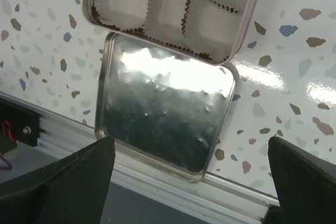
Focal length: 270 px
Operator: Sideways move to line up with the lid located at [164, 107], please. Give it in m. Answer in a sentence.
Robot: Laterally, the lid located at [164, 107] lies away from the gripper tips by 0.039m to the left.
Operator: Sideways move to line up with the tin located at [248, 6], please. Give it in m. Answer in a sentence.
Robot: Laterally, the tin located at [248, 6] lies away from the gripper tips by 0.054m to the right.
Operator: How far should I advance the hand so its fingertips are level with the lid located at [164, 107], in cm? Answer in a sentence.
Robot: The forward offset of the lid located at [164, 107] from the gripper's fingertips along the gripper's pointing direction is 16.4cm.
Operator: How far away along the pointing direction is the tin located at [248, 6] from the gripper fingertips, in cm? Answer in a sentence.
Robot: Depth-wise, along the approach, the tin located at [248, 6] lies in front of the fingers by 16.1cm.
